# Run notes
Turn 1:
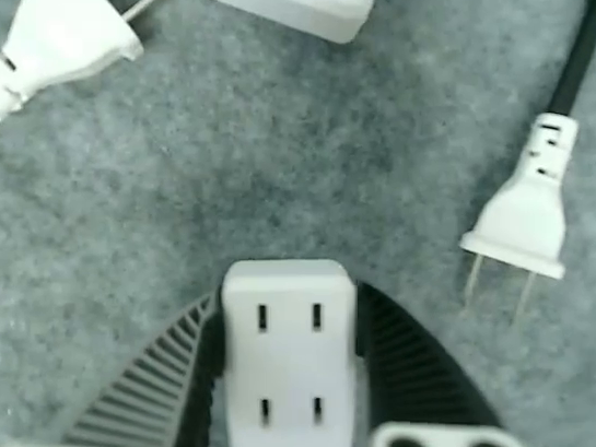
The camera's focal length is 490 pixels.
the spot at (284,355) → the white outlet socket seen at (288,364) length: 0.2 centimetres.
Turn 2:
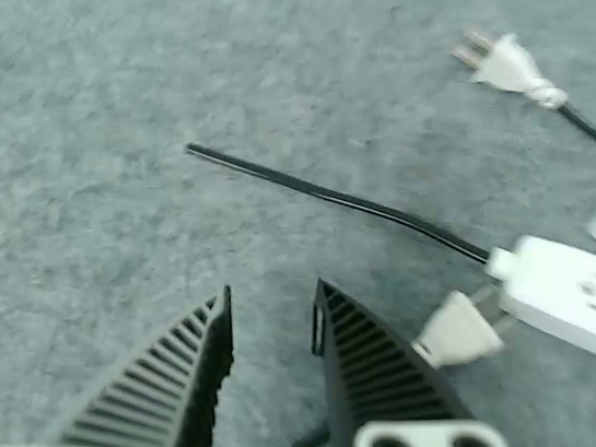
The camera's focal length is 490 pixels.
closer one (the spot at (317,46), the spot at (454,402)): The spot at (454,402).
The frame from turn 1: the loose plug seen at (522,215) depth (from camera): 12.2 centimetres.
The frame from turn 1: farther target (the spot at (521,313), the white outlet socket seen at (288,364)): The spot at (521,313).
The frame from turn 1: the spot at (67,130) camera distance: 11.5 centimetres.
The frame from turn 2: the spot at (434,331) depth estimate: 18.0 centimetres.
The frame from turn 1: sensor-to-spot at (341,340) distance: 11.1 centimetres.
